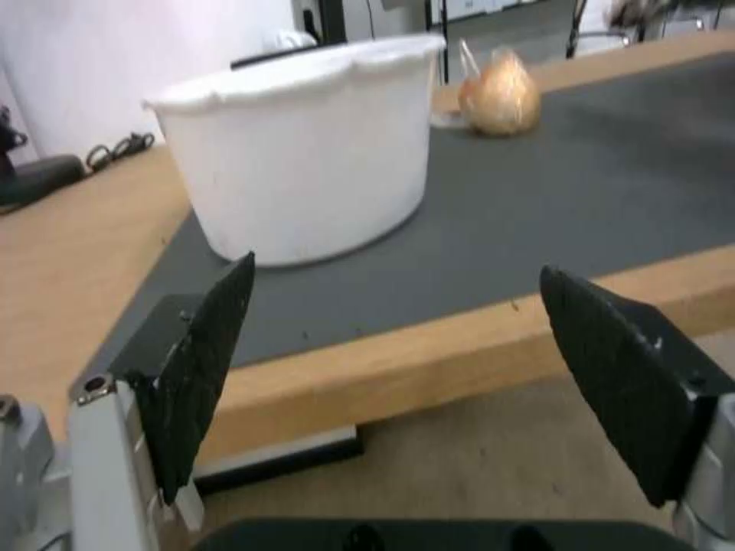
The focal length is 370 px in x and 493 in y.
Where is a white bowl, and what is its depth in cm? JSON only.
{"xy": [299, 150], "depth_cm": 21.1}
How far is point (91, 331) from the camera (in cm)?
23.7
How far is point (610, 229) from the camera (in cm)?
23.3
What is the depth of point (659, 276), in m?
0.192
